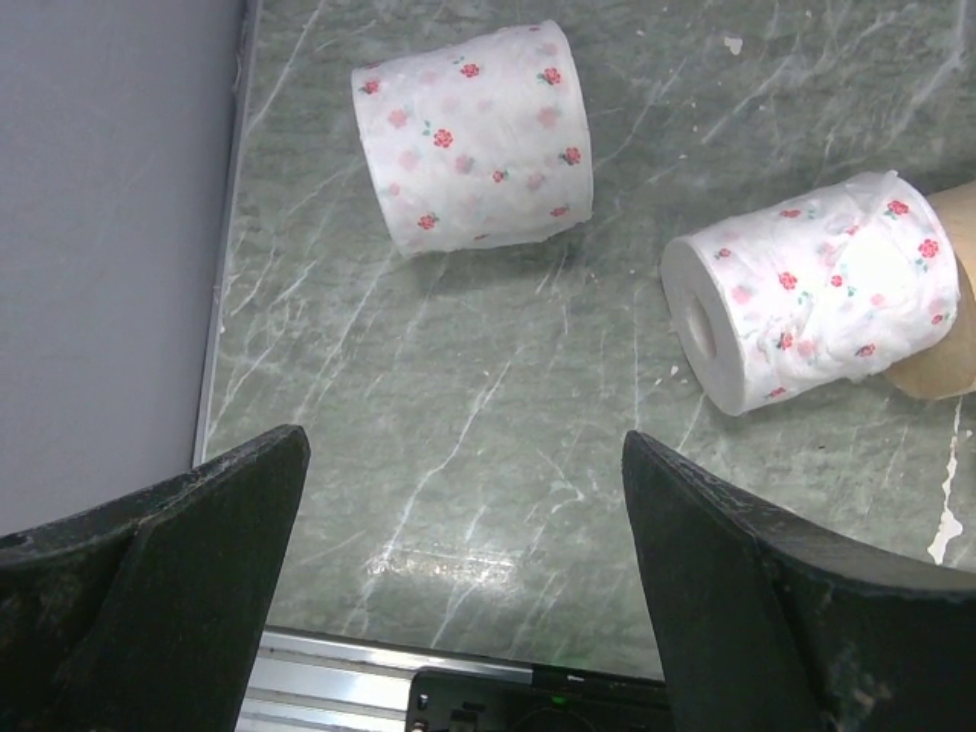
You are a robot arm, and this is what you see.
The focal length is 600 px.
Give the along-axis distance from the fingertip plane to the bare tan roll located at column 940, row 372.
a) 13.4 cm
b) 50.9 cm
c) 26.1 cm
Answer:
a
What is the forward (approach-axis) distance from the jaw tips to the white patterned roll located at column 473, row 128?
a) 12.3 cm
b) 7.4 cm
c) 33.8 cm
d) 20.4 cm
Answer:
d
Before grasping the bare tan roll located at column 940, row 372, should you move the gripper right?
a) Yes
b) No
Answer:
a
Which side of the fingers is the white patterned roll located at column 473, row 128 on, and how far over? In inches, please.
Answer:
Left 0.4 in
